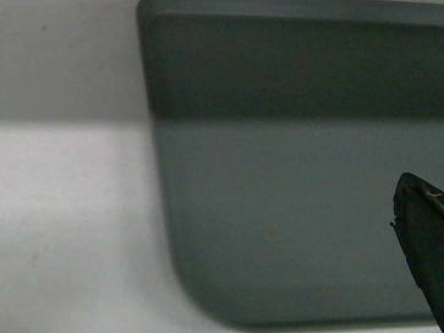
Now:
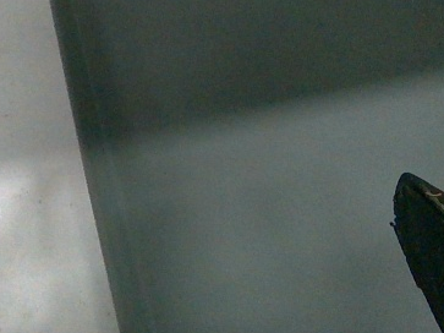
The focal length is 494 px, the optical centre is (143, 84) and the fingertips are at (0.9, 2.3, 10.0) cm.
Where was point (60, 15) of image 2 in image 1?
[144, 50]
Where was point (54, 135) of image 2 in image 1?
[132, 114]
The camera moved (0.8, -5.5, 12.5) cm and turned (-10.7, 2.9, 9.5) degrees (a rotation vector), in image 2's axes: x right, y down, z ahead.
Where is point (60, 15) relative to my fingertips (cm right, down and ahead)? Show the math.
Same point in image 1: (144, 50)
Lens distortion: small
Corrected for the turn = (144, 50) rotated by (10.7, -2.9, -9.5) degrees = (105, -42)
Parallax in y = -42 - 15 = -57 px
Pixels from centre = -42 - 84 = -126 px
Depth = (focal length * move down - pixels from centre * move ahead) / parallax = (494 * (-5.5) - (-126) * 12.5) / (-57) = (-2717 - (-1575)) / (-57) = -1142 / (-57) = 20.0 cm
Right of the camera = (x - centre x) * depth / focal length = (60 - 143) * 20.0 / 494 = -3.4 cm
Down from the camera = (y - centre y) * depth / focal length = (15 - 84) * 20.0 / 494 = -2.8 cm
From the fingertips = (right, down, depth) - fingertips = (-3.4, -2.8, 20.0) - (0.9, 2.3, 10.0) = (-4.3, -5.1, 10.0) cm
Between the fingers? no
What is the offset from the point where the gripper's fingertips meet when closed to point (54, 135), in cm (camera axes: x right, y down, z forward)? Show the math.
Same point in image 1: (132, 114)
Lens distortion: small
Corrected for the turn = (132, 114) rotated by (10.7, -2.9, -9.5) degrees = (104, 25)
Parallax in y = 25 - 135 = -110 px
Pixels from centre = 25 - 84 = -59 px
Depth = (focal length * move down - pixels from centre * move ahead) / parallax = (494 * (-5.5) - (-59) * 12.5) / (-110) = (-2717 - (-737.5)) / (-110) = -1979.5 / (-110) = 18.0 cm
Right of the camera = (x - centre x) * depth / focal length = (54 - 143) * 18.0 / 494 = -3.2 cm
Down from the camera = (y - centre y) * depth / focal length = (135 - 84) * 18.0 / 494 = 1.9 cm
From the fingertips = (right, down, depth) - fingertips = (-3.2, 1.9, 18.0) - (0.9, 2.3, 10.0) = (-4.1, -0.4, 8.0) cm
Between the fingers? no
